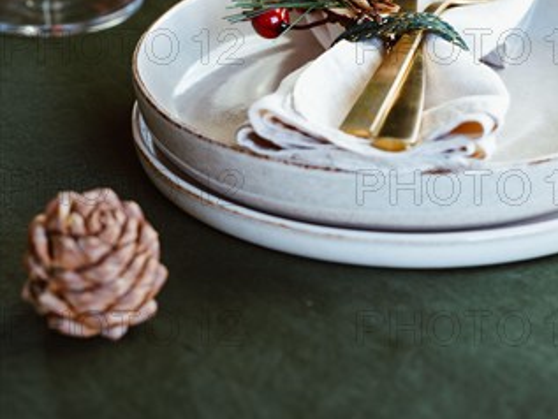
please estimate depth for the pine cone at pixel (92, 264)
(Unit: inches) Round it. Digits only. 35
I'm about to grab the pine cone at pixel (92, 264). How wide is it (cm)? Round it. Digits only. 6
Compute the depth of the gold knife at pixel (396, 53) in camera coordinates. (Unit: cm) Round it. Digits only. 103
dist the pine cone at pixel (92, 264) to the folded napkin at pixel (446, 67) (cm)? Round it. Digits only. 20
